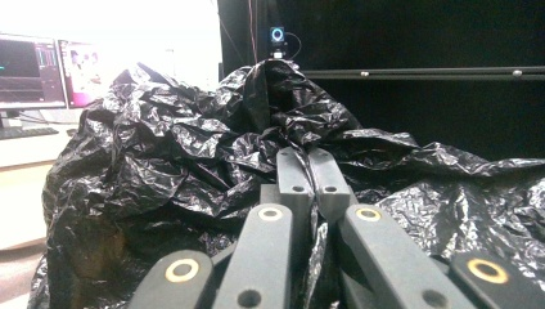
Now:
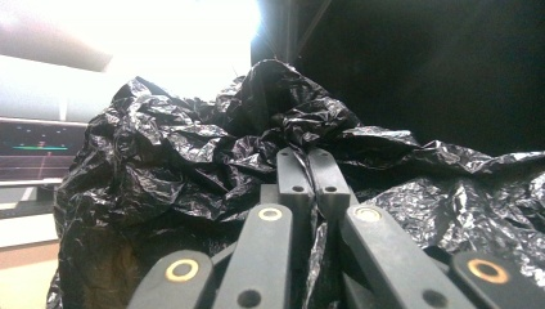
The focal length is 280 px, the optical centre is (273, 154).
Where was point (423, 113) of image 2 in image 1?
[408, 14]
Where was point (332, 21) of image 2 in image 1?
out of view
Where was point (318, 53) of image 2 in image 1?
out of view
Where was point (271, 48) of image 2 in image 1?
out of view
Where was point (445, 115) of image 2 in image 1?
[432, 14]
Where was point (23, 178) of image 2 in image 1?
out of view
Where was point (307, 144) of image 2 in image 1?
moved
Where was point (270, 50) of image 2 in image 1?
out of view
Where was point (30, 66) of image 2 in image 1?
out of view
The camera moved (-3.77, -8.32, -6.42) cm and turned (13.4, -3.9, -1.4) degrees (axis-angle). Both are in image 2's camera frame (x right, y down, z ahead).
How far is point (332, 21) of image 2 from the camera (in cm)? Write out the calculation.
Match in image 1: out of view, so can't triangulate
Depth ~ 138.5 cm
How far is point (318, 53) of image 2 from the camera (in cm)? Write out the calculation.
Match in image 1: out of view, so can't triangulate
Depth ~ 146.2 cm
